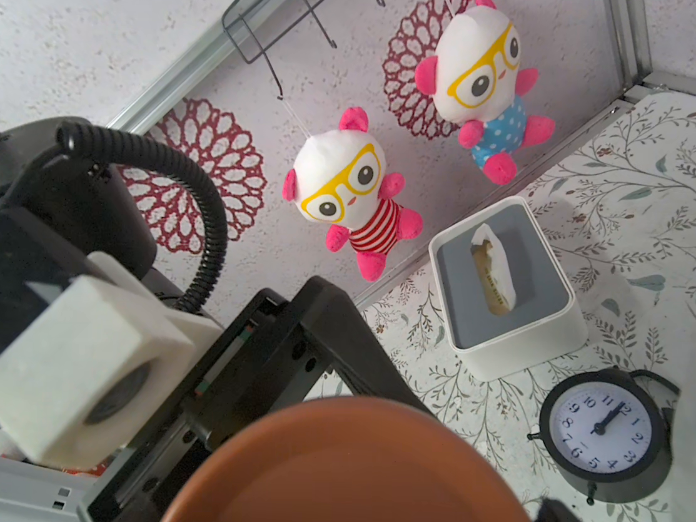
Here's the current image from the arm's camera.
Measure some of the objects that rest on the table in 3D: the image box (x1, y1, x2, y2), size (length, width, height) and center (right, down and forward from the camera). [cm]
- white tissue box: [428, 196, 588, 381]; [18.7, 12.7, 5.7]; [17.2, 3.1, 47.7] cm

